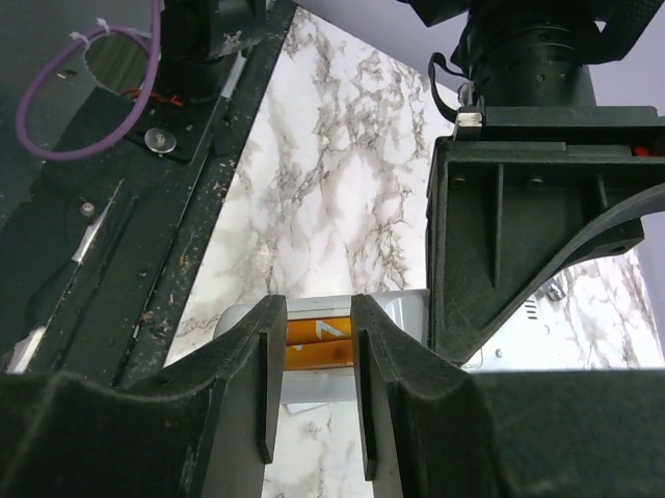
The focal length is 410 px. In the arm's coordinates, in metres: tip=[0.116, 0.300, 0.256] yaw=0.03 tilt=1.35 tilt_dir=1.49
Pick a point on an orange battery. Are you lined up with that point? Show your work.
Orange battery: at (308, 331)
Spot straight below the gripper: (297, 320)
Gap right in the image: about 0.005 m
Gap up in the image: about -0.004 m
Image right, in the arm's axes = (cos(yaw), sin(yaw)) = (cos(0.03), sin(0.03)) = (1.000, 0.030)
Image up, in the arm's axes = (-sin(yaw), cos(yaw)) = (-0.030, 1.000)
Move = gap right * image right + gap up * image up = 0.005 * (1.000, 0.030) + (-0.004) * (-0.030, 1.000) = (0.005, -0.004) m
Target = tip + move = (0.116, 0.300) + (0.005, -0.004) = (0.121, 0.296) m
Length of the move = sqrt(0.005^2 + (-0.004)^2) = 0.006 m
Lined up (within 0.02 m)? 0.006 < 0.02, so yes
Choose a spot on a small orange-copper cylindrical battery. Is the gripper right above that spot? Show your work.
Small orange-copper cylindrical battery: at (334, 353)
Spot straight below the gripper: (297, 320)
Gap right in the image: about 0.014 m
Gap up in the image: about -0.013 m
Image right, in the arm's axes = (cos(yaw), sin(yaw)) = (cos(0.03), sin(0.03)) = (1.000, 0.030)
Image up, in the arm's axes = (-sin(yaw), cos(yaw)) = (-0.030, 1.000)
Move = gap right * image right + gap up * image up = 0.014 * (1.000, 0.030) + (-0.013) * (-0.030, 1.000) = (0.014, -0.013) m
Target = tip + move = (0.116, 0.300) + (0.014, -0.013) = (0.130, 0.287) m
Length of the move = sqrt(0.014^2 + (-0.013)^2) = 0.019 m
Lined up (within 0.02 m)? 0.019 < 0.02, so yes
